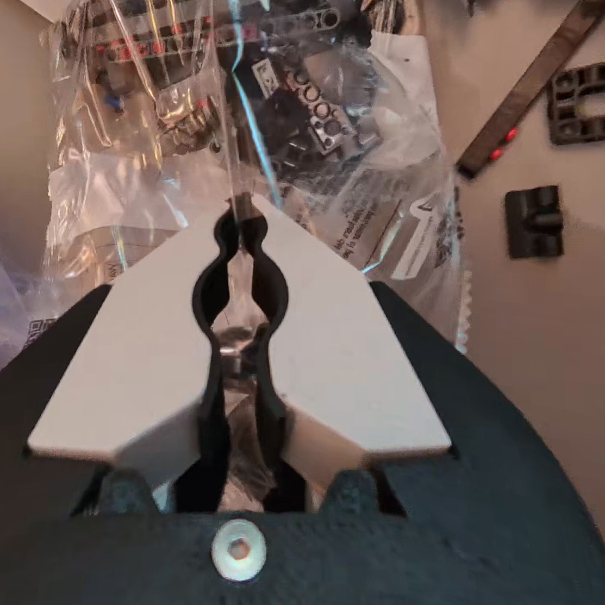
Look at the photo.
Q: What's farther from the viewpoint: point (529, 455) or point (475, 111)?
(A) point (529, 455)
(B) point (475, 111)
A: (B) point (475, 111)
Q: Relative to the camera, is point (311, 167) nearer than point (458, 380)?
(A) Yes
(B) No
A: (B) No
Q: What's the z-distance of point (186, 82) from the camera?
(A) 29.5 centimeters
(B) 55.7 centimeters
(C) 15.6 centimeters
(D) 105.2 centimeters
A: (C) 15.6 centimeters
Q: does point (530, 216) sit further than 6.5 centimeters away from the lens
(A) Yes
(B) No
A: (A) Yes
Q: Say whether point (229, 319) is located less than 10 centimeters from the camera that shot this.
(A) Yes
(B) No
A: (B) No
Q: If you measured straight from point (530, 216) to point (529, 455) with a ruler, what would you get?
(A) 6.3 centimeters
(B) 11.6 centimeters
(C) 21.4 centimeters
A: (B) 11.6 centimeters
